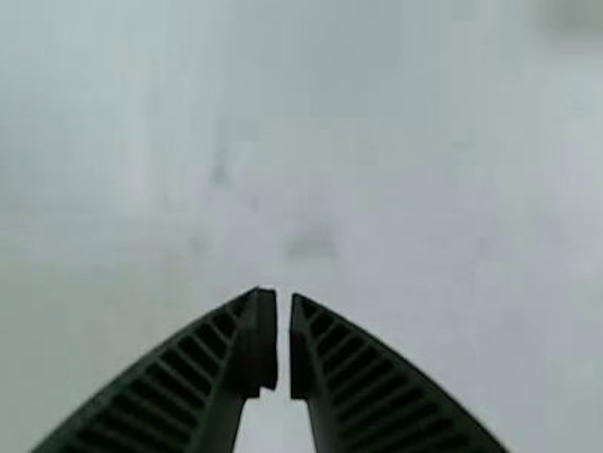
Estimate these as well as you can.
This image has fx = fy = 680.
Tell me the distance from the camera to pixel (533, 27). Answer in a sentence.

It's about 203 millimeters away.

Next, the distance between pixel (486, 320) and pixel (77, 260). Answer in a sentence.

They're about 117 millimeters apart.

For the log: distance between pixel (533, 27) and pixel (392, 321)? Answer in a sentence.

It comes to 99 millimeters.

please estimate depth for pixel (170, 426)
Tell me briefly.

Roughly 93 millimeters from the viewpoint.

Estimate the real-world distance between pixel (458, 312) and pixel (170, 426). Tell me briefly.

Best guess: 106 millimeters.

How far is pixel (77, 260) from me, looking through this camera? Tell me briefly.

Roughly 199 millimeters from the viewpoint.

the depth at pixel (8, 131)? Tell me briefly.

Looks like 215 millimeters.

Range to pixel (486, 320)? Answer in a sentence.

Pixel (486, 320) sits about 180 millimeters away.

